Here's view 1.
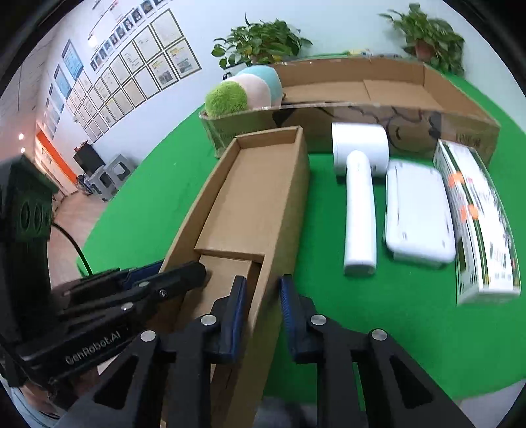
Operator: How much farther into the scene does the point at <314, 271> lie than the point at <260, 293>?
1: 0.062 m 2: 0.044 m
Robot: 1
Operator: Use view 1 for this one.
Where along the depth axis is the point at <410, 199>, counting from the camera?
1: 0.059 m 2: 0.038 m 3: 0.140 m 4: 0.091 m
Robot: 3
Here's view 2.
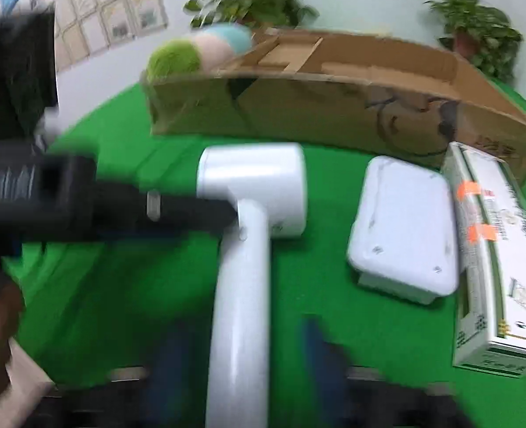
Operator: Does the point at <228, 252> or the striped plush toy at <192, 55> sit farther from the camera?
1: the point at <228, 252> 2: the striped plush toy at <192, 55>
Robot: 2
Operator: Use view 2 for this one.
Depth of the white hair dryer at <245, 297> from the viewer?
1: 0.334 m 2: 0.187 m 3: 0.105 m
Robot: 3
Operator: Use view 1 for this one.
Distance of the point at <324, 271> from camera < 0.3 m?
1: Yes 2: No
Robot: 1
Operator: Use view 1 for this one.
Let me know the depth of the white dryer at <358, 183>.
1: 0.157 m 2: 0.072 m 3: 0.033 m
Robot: 1
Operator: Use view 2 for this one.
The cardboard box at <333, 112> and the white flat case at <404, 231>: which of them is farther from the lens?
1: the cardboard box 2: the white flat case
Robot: 1
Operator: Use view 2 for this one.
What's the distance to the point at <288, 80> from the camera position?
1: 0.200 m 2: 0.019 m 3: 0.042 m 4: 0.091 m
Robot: 1
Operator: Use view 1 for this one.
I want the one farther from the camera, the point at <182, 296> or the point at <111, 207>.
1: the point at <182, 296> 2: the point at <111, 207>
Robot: 2
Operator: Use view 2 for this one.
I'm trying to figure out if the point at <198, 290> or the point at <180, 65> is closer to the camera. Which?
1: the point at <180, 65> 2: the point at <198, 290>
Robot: 2
